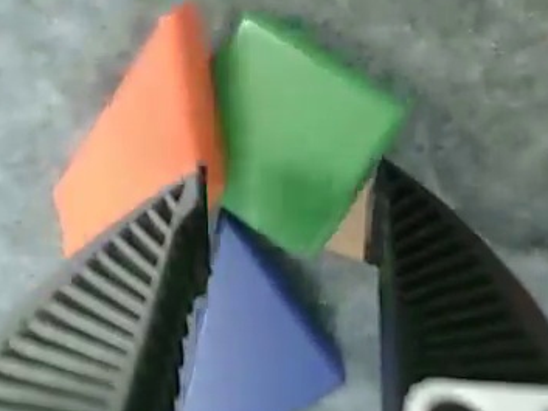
Any idea how wide the green square at (308, 126) is? Report lengths in mm. No need to be exact.

32

please estimate depth for the orange triangle at (156, 132)
Report lengths in mm. No need to be exact.

126

